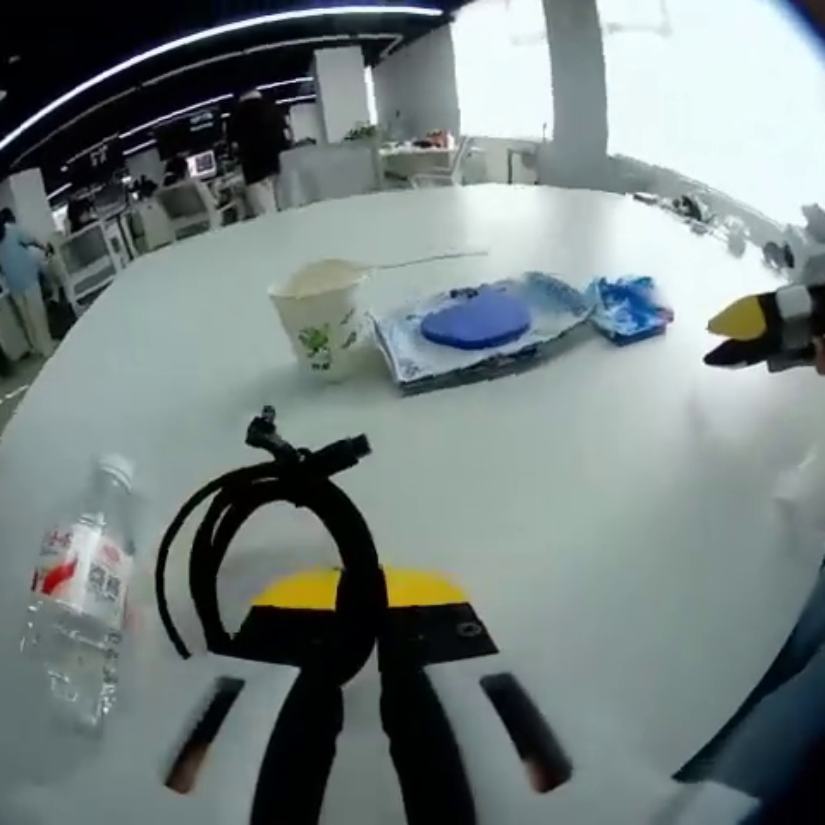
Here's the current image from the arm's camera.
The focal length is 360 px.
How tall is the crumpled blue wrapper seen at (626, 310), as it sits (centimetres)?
3.7 cm.
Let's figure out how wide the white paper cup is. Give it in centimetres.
6.0 cm.
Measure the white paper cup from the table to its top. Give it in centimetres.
8.1 cm.
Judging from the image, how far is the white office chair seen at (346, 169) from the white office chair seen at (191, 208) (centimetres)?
152.6 cm.
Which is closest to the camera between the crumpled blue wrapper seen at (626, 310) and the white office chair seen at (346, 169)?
The crumpled blue wrapper.
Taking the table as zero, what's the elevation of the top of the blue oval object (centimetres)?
1.7 cm.
